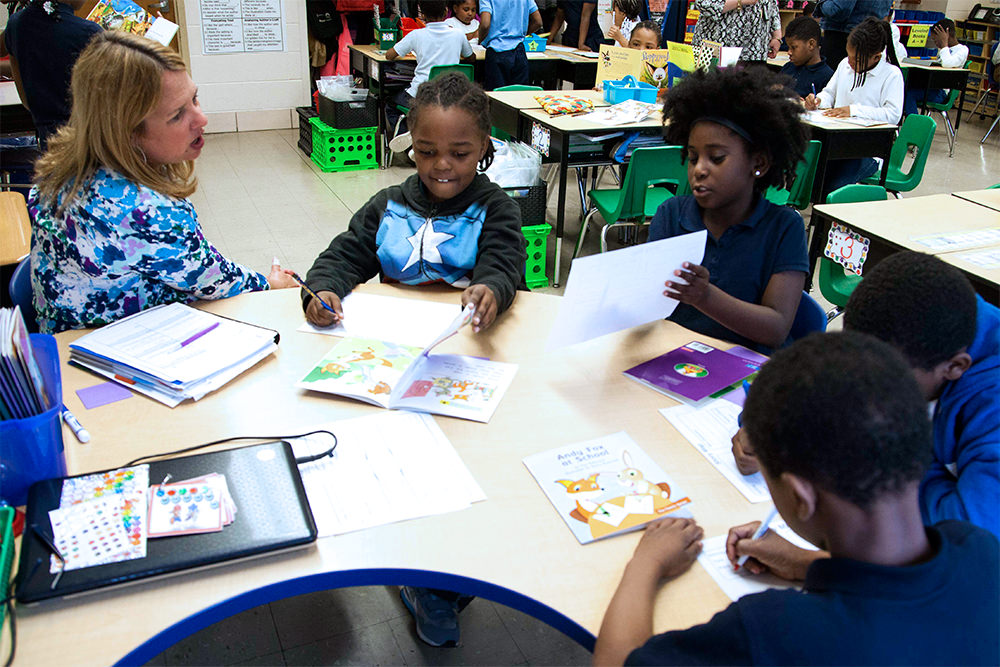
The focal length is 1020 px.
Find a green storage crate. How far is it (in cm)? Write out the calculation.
Position in the image: (343, 147)
Opposite edges: (313, 142), (377, 153)
Span in pixels = sqrt((377 - 313)^2 + (153 - 142)^2) = 65 px
Physical span ≈ 30.9 cm
Distance = focal length * physical span / span in pixels = 1020 * 30.9 / 65 = 484.9 cm
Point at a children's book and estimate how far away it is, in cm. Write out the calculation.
Position in the image: (413, 377)
Opposite edges: (309, 371), (509, 383)
Span in pixels = sqrt((509 - 309)^2 + (383 - 371)^2) = 200 px
Physical span ≈ 30.7 cm
Distance = focal length * physical span / span in pixels = 1020 * 30.7 / 200 = 156.6 cm
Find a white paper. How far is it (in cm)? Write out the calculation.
Position in the image: (384, 472)
Opposite edges: (302, 478), (468, 470)
Span in pixels = sqrt((468 - 302)^2 + (478 - 470)^2) = 166 px
Physical span ≈ 22.1 cm
Distance = focal length * physical span / span in pixels = 1020 * 22.1 / 166 = 135.8 cm
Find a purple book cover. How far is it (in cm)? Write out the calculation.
Position in the image: (693, 371)
Opposite edges: (626, 374), (758, 367)
Span in pixels = sqrt((758 - 626)^2 + (374 - 367)^2) = 132 px
Physical span ≈ 21.0 cm
Distance = focal length * physical span / span in pixels = 1020 * 21.0 / 132 = 162.3 cm
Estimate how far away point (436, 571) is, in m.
1.225
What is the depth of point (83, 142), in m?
1.695
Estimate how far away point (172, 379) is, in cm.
150.6
